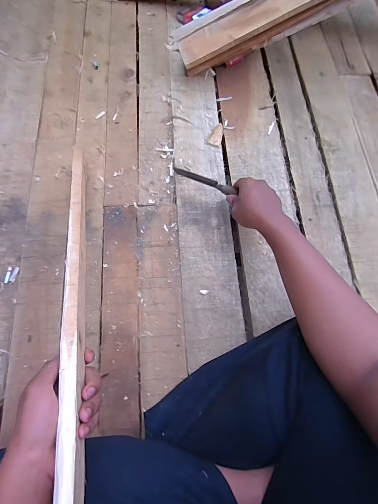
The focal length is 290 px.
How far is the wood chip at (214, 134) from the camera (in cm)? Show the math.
Opposite edges: (219, 123), (214, 147)
Actual span ≈ 6.0 cm
Apparent span = √((219 - 214)² + (147 - 123)²) = 25 px
Distance from the camera = focal length · actual span / apparent span = 290 · 6.0 / 25 = 69.6 cm
